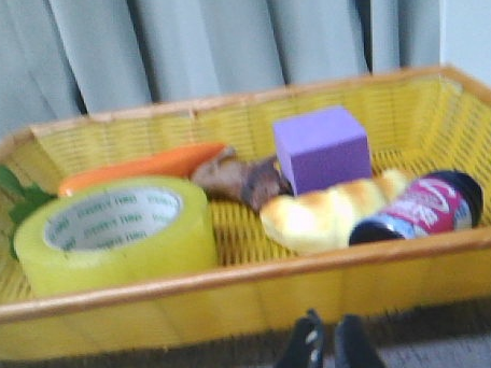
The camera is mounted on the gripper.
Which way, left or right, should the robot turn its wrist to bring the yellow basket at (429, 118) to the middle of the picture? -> right
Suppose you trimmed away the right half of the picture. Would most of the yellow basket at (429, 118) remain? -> no
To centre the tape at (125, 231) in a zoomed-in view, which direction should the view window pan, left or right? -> left
